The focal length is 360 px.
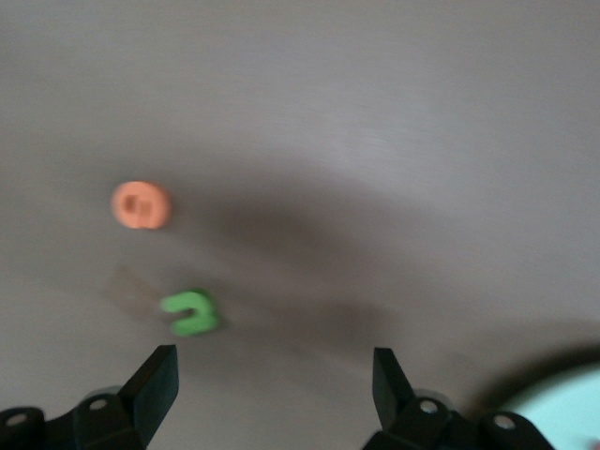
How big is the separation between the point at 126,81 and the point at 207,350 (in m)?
0.154

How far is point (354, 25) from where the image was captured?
178 mm

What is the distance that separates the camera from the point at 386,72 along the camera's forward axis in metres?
0.180

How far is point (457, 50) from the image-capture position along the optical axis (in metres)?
0.177

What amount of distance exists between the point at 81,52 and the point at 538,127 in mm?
237

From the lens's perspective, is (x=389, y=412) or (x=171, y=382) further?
(x=171, y=382)

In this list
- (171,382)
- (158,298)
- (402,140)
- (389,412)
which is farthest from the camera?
(158,298)

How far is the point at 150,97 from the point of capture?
7.43 inches

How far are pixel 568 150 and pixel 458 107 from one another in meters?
0.060

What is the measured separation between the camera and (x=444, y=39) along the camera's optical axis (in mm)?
176

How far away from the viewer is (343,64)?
18.1 cm

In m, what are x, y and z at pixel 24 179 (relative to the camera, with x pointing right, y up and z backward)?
(-0.154, 0.026, -0.199)

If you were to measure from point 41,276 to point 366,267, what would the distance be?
0.186 metres

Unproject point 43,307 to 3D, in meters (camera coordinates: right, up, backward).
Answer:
(-0.152, -0.048, -0.211)

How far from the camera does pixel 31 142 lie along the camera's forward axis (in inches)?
7.71

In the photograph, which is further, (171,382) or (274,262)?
(274,262)

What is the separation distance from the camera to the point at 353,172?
0.189m

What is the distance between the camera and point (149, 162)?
7.64 inches

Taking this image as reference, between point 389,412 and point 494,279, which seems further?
point 494,279

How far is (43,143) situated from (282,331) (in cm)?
16.7

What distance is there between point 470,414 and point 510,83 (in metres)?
0.180

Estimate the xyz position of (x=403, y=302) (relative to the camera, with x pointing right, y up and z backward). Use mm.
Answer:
(55, -41, -198)

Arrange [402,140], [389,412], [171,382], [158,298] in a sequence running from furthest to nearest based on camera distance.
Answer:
[158,298], [402,140], [171,382], [389,412]
